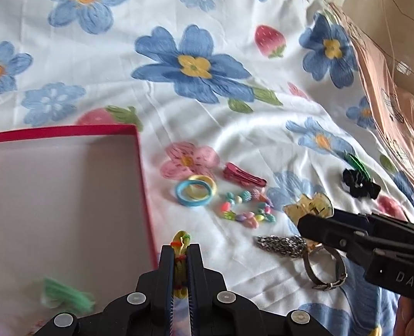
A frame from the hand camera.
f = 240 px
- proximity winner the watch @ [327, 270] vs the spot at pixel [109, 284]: The spot at pixel [109, 284].
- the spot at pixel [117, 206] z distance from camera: 216 millimeters.
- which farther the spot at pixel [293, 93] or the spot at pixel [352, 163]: The spot at pixel [293, 93].
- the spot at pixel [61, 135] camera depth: 245 millimeters.
